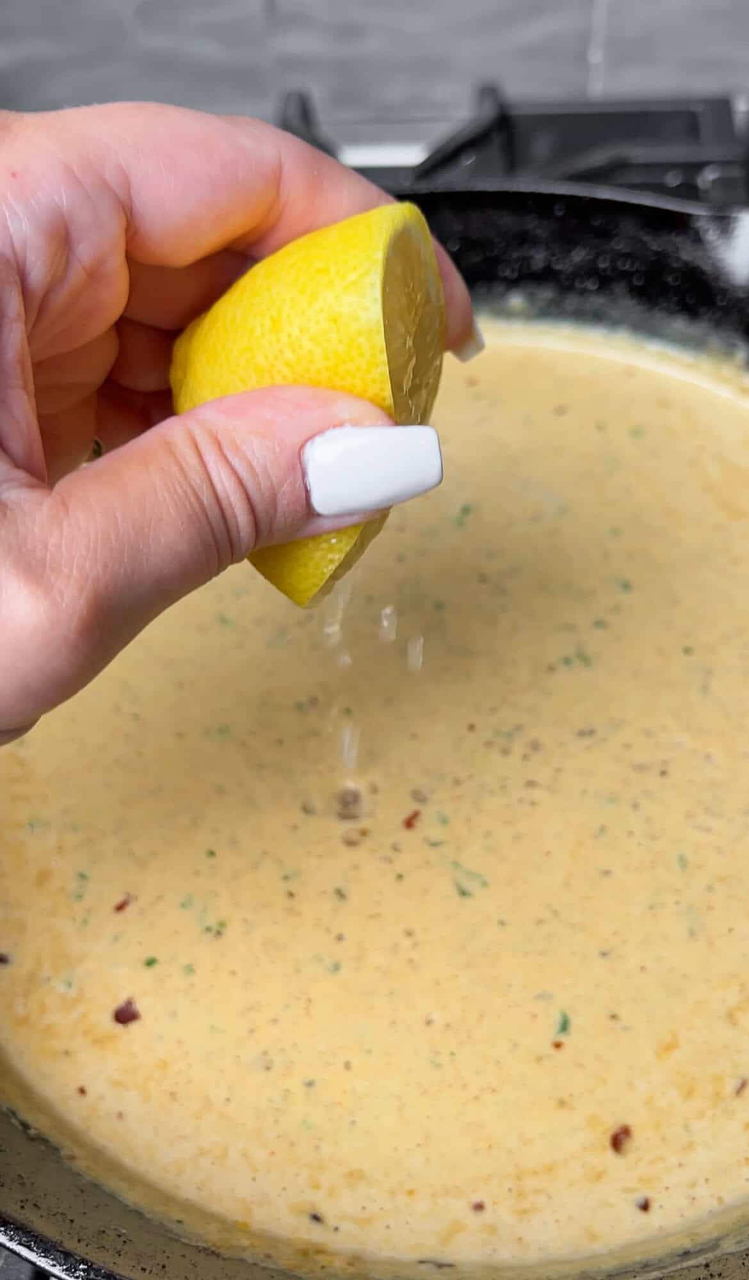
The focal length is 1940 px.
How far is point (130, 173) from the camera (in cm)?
28.7
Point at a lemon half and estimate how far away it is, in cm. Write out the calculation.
Location: (325, 342)
Endpoints: (264, 576), (371, 211)
Span in pixels = √((371 − 264)² + (576 − 211)²) = 380 px
Actual span ≈ 5.3 cm
Depth = focal length × actual span ÷ span in pixels = 1940 × 5.3 ÷ 380 = 27.1 cm
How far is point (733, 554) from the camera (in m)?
0.35
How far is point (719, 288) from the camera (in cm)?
39.0
